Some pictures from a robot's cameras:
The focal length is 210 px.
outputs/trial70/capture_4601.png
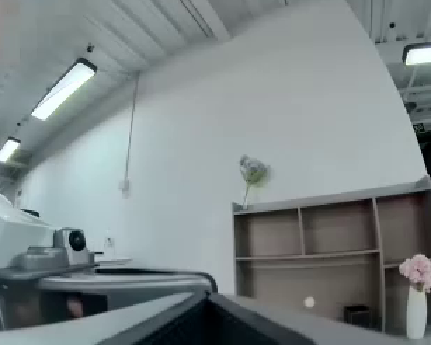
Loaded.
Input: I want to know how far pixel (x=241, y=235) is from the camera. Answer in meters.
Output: Maybe 1.01 meters.
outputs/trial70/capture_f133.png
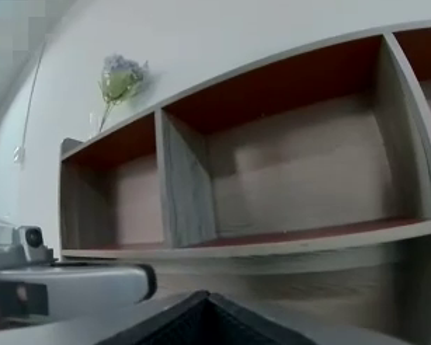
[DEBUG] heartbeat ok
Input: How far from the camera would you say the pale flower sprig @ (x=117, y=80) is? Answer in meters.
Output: 0.50 meters, roughly.
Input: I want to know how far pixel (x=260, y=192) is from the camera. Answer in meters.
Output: Its depth is about 0.35 meters.
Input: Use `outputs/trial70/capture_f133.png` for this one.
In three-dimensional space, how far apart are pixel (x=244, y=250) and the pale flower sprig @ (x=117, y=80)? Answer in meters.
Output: Roughly 0.52 meters in a straight line.
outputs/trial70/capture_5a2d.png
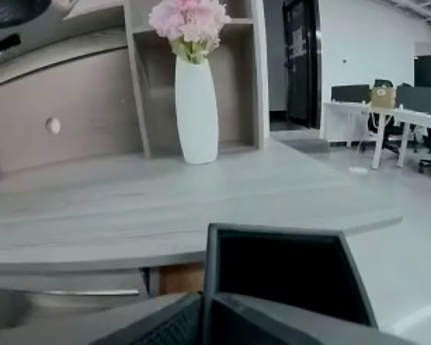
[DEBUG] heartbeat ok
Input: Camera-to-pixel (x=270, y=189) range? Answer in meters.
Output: It's 0.26 meters away.
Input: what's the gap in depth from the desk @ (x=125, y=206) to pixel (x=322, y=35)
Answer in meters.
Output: It's 2.60 meters deeper.
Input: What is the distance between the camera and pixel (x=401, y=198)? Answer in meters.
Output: That's 1.61 meters.
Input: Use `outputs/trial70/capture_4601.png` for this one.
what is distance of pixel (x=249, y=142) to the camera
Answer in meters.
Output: Somewhere near 1.24 meters.
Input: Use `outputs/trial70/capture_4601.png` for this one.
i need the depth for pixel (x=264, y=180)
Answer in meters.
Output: I'd estimate 1.13 meters.
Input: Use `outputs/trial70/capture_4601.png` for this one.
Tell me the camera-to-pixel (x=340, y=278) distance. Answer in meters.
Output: It's roughly 0.80 meters from the lens.
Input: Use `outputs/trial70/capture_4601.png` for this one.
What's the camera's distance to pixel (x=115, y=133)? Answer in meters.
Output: Around 1.96 meters.
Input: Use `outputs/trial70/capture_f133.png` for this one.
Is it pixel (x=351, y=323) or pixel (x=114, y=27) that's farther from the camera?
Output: Probably pixel (x=114, y=27).
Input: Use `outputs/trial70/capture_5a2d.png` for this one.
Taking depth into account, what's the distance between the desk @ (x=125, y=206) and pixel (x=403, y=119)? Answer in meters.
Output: ~2.68 meters
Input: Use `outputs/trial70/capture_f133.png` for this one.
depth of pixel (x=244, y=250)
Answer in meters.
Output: Close to 0.21 meters.
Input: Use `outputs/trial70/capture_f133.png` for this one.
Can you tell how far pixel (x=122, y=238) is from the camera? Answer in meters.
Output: Close to 0.49 meters.
